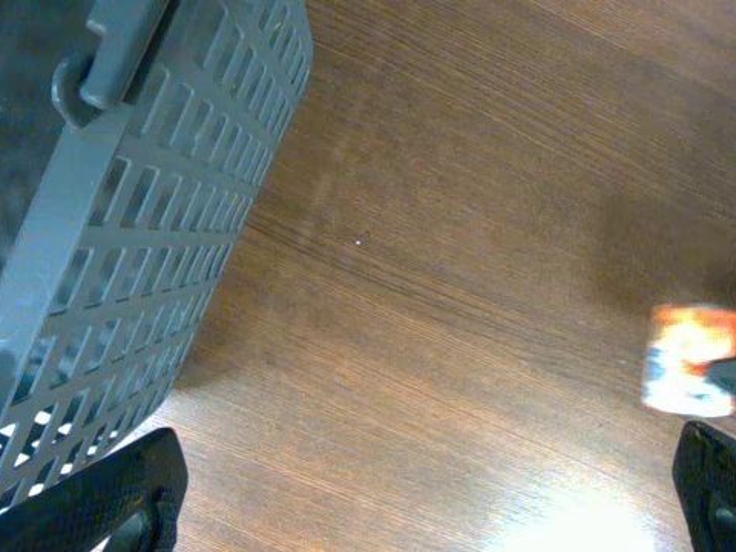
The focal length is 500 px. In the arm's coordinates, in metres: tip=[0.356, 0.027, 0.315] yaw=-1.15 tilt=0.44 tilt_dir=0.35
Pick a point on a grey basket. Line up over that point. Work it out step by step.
Grey basket: at (80, 281)
Going straight down, the gripper lands at: (420, 312)
Error right in the picture ~ -0.136 m
Error up in the picture ~ 0.030 m
Picture right, in the arm's axes = (cos(yaw), sin(yaw)) = (cos(-1.15), sin(-1.15)) = (0.408, -0.913)
Picture up, in the arm's axes = (-sin(yaw), cos(yaw)) = (0.913, 0.408)
Move = error right * picture right + error up * picture up = -0.136 * (0.408, -0.913) + 0.030 * (0.913, 0.408) = (-0.028, 0.136) m
New position = tip + move = (0.356, 0.027) + (-0.028, 0.136) = (0.328, 0.163) m
Length of the move = sqrt((-0.028)**2 + 0.136**2) = 0.139 m
Already lined up (within 0.02 m)? 0.139 >= 0.02, so no
